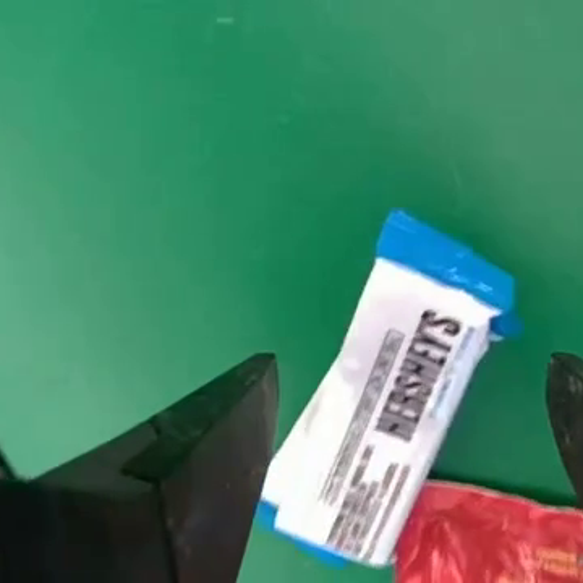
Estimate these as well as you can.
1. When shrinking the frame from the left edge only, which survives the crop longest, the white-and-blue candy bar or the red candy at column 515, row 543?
the red candy
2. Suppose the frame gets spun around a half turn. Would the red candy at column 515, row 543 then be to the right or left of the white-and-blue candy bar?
left
